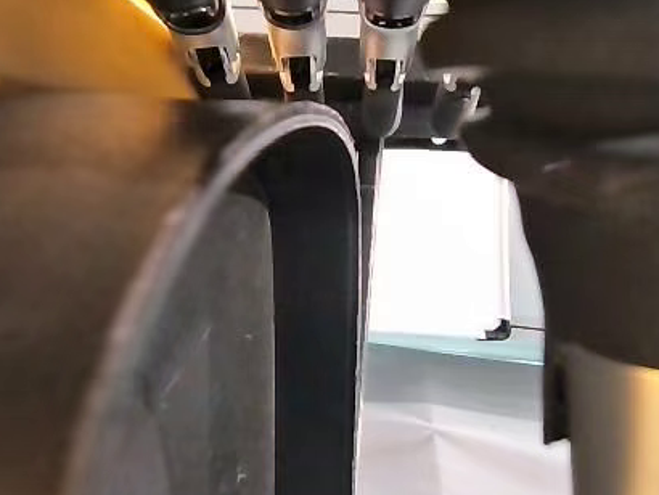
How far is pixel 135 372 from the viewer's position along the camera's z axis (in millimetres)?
123

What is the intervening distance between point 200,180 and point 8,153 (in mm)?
28

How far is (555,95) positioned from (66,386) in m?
0.055

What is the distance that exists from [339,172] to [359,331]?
60mm

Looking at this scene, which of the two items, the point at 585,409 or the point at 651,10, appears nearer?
the point at 651,10

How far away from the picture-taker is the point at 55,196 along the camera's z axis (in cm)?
6.3

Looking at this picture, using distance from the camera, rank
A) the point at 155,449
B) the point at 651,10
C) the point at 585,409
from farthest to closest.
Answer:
the point at 155,449, the point at 585,409, the point at 651,10

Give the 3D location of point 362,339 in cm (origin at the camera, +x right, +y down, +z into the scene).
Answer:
(1.2, 3.4, 18.0)

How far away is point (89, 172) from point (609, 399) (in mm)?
70

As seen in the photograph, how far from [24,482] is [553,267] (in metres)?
0.056

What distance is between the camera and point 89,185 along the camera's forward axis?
0.065 meters

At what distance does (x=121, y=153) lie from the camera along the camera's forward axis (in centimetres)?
7.0

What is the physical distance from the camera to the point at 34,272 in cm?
5.7

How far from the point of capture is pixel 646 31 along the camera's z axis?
0.037 m

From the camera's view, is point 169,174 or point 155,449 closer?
point 169,174

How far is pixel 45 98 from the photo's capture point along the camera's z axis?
0.280ft

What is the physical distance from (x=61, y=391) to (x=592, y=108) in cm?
5.7

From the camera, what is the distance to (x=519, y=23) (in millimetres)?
44

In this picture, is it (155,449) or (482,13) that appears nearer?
(482,13)

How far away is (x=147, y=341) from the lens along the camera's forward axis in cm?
12.5

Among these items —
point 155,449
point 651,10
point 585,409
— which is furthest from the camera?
point 155,449

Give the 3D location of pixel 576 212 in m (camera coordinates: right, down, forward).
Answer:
(0.024, -0.003, 0.046)

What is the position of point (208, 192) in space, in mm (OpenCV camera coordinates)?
(-16, -7, 65)
